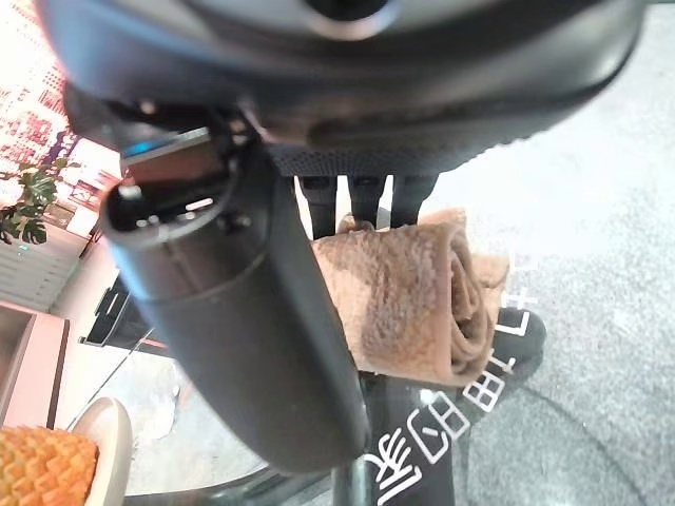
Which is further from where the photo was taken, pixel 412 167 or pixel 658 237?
pixel 658 237

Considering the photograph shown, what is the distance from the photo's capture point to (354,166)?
0.069 meters

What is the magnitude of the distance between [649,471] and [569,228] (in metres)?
0.317

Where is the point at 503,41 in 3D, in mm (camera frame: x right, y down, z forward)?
(21, -28, 41)

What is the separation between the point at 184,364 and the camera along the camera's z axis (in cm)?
6.8

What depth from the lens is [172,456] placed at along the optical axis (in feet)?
3.245

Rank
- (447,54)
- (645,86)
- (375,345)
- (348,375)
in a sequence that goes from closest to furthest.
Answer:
1. (447,54)
2. (348,375)
3. (375,345)
4. (645,86)

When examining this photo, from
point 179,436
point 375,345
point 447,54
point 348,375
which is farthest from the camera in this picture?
point 179,436

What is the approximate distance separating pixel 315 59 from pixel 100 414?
47.9cm

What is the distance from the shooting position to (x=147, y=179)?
5.4 cm

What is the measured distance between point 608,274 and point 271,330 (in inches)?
20.56

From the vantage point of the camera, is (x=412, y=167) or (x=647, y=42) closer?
(x=412, y=167)

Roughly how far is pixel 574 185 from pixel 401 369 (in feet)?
1.761

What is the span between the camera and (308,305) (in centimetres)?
7.4

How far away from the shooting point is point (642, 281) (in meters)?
0.403

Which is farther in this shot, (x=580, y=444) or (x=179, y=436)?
(x=179, y=436)

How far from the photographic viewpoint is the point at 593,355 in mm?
405

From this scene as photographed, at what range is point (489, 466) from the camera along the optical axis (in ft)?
1.392

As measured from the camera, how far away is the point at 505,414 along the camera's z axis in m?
0.438

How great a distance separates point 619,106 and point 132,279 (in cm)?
72.2

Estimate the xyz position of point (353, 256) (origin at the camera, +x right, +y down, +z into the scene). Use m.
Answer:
(0.006, -0.003, 0.139)

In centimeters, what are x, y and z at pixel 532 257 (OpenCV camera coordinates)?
(30.4, -0.9, 50.6)

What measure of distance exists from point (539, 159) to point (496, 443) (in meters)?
0.474
